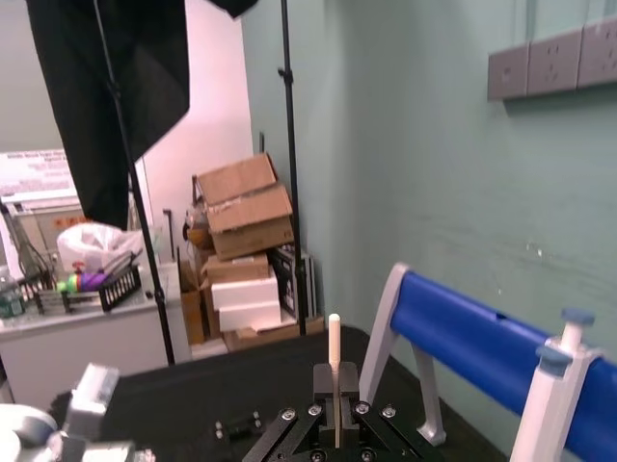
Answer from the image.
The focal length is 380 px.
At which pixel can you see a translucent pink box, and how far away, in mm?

I don't see a translucent pink box.

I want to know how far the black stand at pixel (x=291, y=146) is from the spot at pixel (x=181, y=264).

1735 millimetres.

